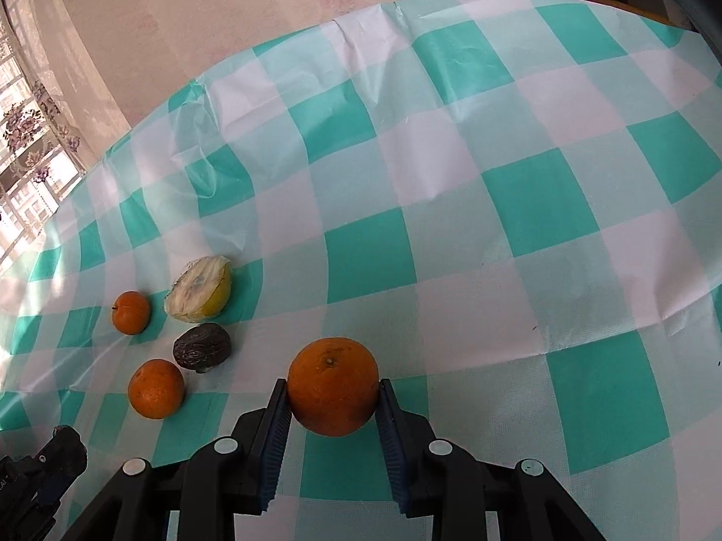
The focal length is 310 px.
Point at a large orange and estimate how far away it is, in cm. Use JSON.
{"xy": [333, 392], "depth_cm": 10.3}
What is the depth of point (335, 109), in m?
0.196
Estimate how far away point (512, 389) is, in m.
0.113
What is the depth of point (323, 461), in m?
0.126
